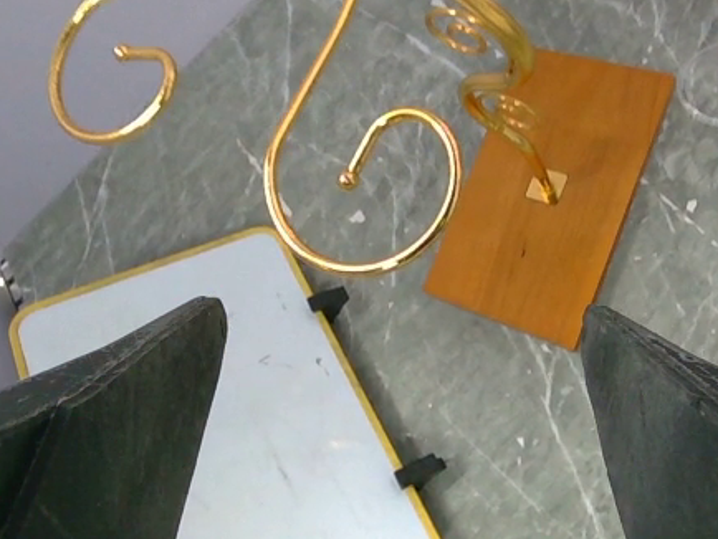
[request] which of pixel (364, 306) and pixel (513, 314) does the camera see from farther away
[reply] pixel (364, 306)
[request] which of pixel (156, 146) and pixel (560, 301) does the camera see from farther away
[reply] pixel (156, 146)
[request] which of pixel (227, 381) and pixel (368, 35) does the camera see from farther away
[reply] pixel (368, 35)
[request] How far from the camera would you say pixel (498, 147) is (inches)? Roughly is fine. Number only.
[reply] 19
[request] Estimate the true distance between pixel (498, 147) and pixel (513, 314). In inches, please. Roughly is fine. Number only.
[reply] 5
